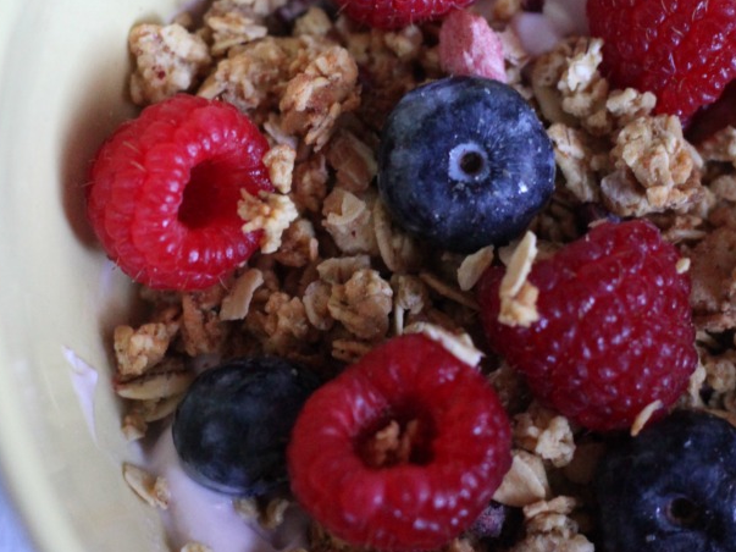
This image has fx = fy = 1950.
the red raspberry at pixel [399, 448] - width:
0.7in
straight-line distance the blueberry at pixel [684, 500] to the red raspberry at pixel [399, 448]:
1.1in
